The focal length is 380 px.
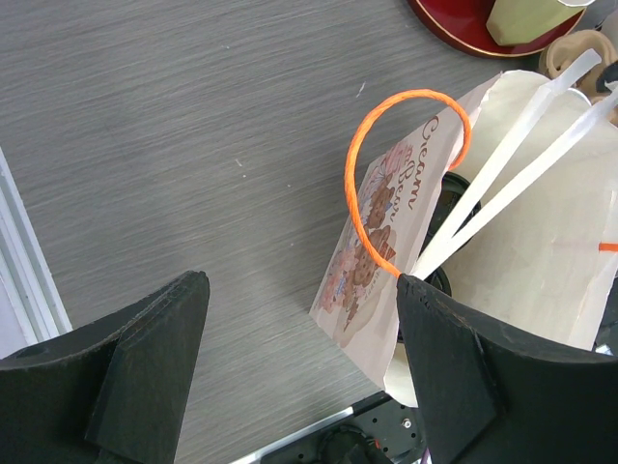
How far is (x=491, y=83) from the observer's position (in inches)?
9.10

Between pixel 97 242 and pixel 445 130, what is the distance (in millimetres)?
388

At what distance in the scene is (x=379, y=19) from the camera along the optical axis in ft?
1.646

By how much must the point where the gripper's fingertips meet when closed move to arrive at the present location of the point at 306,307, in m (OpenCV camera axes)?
(-0.001, 0.073, 0.323)

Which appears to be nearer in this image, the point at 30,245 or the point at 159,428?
the point at 159,428

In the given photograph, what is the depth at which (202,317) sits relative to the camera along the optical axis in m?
0.141

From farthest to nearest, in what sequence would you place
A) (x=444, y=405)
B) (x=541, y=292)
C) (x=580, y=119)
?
(x=541, y=292) > (x=580, y=119) > (x=444, y=405)

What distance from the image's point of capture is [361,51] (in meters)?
0.496

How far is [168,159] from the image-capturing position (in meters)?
0.450

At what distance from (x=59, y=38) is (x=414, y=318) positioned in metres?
0.515

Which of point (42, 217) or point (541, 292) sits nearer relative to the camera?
point (541, 292)

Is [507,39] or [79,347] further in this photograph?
[507,39]

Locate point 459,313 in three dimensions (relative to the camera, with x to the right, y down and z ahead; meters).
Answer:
(0.039, 0.021, 0.098)

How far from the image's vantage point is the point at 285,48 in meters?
0.479

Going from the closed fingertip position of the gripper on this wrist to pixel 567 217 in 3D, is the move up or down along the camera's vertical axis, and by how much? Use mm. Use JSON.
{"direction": "up", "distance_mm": 31}

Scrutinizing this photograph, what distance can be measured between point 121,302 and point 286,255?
0.199 metres

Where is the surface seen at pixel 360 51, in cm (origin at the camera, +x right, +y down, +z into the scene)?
(6.7, -23.9, 49.5)

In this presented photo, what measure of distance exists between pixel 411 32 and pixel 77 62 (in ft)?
1.380

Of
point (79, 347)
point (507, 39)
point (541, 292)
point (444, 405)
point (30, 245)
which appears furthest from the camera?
point (507, 39)

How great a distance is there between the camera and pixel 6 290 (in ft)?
1.407

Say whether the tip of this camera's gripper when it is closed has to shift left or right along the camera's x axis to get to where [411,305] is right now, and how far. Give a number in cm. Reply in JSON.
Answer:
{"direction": "right", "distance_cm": 3.7}

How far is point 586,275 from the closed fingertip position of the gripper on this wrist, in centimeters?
21.3

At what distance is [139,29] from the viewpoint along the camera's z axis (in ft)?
1.474

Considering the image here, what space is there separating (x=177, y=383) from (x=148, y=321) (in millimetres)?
30

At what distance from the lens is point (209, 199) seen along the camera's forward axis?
457 mm

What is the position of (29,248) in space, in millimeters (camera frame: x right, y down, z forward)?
(-316, 17, 422)

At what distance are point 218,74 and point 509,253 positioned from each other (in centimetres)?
38.1
